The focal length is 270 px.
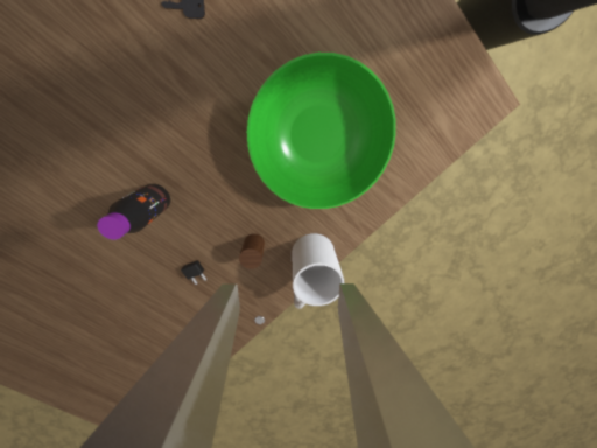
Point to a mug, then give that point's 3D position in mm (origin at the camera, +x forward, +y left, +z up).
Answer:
(317, 278), at (468, -33, -94)

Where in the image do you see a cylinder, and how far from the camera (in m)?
[252,251], 0.414 m

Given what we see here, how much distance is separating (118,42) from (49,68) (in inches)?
3.97

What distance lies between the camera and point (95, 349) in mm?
552

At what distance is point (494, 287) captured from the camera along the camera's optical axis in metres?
1.32

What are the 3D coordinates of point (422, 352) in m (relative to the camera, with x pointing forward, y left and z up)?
(1.479, -0.682, -0.708)

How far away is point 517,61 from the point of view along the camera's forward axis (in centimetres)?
93.3

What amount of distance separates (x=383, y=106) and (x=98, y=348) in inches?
27.12

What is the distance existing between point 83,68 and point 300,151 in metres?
0.31

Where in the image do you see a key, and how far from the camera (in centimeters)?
(188, 7), 33.3 centimeters

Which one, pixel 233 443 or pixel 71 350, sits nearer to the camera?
pixel 71 350

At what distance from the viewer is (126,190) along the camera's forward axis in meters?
0.42

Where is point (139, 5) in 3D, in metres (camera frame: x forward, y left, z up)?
(0.333, 0.197, 0.271)

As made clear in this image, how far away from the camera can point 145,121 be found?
0.39 metres

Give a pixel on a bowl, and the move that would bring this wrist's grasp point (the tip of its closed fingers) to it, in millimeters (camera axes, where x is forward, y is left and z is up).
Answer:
[321,130], offset (277, -38, 170)

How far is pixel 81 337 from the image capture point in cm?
53.8

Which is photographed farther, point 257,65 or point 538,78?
point 538,78

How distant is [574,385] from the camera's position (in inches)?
64.55

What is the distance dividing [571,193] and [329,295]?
52.88 inches

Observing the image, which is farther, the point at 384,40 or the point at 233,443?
the point at 233,443

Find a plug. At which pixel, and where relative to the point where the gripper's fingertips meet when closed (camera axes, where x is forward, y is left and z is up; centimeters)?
(192,271), offset (34.9, 17.9, -5.0)

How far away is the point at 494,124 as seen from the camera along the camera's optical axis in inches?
15.99

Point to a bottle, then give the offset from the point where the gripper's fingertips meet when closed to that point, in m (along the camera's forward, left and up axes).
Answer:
[134,211], offset (0.224, 0.205, 0.047)
